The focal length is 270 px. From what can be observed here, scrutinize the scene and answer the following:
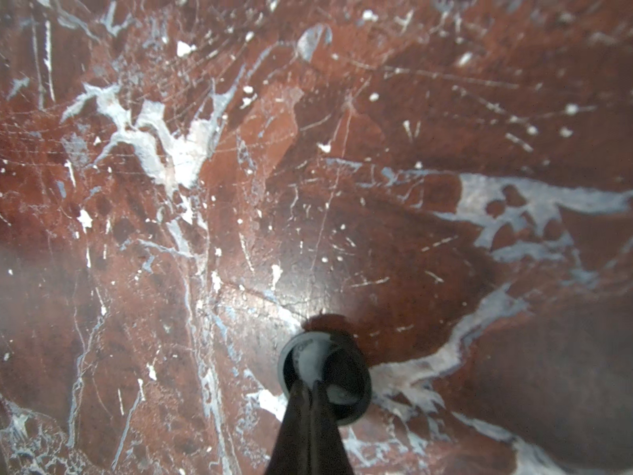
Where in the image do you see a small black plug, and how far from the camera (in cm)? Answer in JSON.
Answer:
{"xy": [350, 369], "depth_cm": 10.2}

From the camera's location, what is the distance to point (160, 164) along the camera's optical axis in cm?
11.4

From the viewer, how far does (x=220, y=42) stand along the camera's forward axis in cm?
9.8

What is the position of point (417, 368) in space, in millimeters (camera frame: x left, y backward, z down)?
(-36, -96, 43)

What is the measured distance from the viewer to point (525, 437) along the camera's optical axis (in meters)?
0.089

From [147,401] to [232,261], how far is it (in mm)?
98

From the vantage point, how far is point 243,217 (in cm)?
10.7

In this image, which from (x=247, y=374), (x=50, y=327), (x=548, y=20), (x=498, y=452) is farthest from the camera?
(x=50, y=327)

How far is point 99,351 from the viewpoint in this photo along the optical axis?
14.7 cm

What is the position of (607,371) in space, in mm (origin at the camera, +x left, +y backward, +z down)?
(-85, -81, 36)

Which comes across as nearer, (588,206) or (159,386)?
(588,206)

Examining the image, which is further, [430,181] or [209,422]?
[209,422]

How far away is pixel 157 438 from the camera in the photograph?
0.472 feet

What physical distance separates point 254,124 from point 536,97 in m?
0.087

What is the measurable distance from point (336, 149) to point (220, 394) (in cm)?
11.6

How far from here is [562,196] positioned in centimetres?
7.7

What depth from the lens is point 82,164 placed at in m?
0.128

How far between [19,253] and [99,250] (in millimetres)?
70
